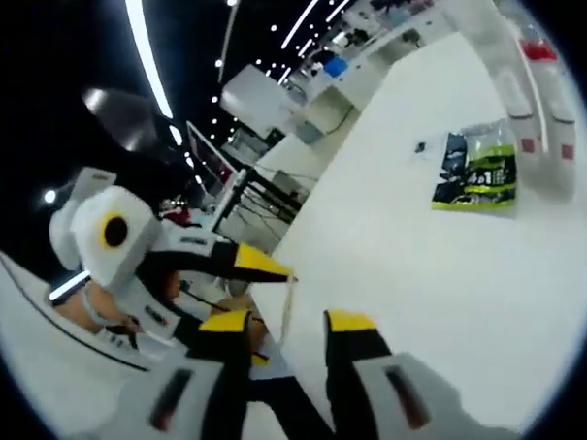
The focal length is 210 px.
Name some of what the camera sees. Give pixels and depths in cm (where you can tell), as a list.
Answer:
- pouch (476, 171)
- table (413, 272): 18.7 cm
- thin strip (287, 309): 33.3 cm

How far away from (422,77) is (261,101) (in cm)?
434.4

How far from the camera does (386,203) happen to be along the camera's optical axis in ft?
0.950

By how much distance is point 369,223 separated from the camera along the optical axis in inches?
11.76

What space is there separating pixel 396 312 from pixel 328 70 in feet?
10.350

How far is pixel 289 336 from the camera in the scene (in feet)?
0.922

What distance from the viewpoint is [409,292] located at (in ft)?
0.581

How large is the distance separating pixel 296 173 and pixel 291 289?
1.780 m

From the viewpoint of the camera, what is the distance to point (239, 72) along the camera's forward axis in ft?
12.394

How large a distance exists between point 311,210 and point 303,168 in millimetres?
1640

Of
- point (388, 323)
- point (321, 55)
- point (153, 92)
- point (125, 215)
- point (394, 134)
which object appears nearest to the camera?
point (125, 215)

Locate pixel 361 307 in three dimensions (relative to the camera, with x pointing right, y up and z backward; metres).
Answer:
(0.081, -0.104, -0.217)

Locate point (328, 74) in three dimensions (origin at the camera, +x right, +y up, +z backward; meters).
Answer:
(0.536, 2.189, -2.446)

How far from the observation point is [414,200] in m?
0.242

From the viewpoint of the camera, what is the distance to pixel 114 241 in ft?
0.332

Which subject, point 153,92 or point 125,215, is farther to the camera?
point 153,92

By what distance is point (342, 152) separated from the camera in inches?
22.00

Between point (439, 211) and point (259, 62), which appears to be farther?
point (259, 62)
